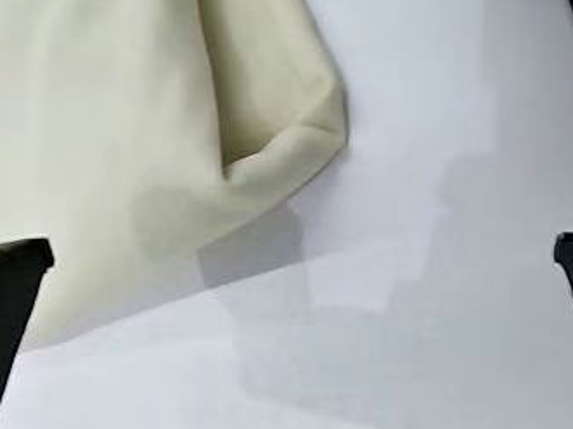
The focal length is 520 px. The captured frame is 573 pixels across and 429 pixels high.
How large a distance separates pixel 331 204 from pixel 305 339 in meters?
0.039

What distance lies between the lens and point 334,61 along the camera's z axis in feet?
0.492

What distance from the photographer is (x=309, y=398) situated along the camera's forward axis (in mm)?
142

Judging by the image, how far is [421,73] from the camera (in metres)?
0.141

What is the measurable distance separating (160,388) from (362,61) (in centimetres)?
11.6

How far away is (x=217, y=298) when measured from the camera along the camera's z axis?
6.27 inches

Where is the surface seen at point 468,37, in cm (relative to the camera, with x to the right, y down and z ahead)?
(4.8, -4.7, 13.7)

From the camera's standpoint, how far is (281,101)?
0.500 feet

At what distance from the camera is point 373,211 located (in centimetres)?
14.1

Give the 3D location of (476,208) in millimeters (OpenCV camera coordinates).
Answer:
(49, -2, 130)

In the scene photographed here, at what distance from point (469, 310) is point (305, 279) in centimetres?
4.6

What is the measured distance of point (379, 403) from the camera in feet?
0.435

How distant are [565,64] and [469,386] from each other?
0.083m

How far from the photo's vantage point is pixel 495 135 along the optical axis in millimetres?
130

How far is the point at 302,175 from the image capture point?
148 millimetres

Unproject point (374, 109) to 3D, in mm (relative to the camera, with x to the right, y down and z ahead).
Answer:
(25, -29, 144)

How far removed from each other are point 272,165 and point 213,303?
46 millimetres

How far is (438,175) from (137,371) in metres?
0.111
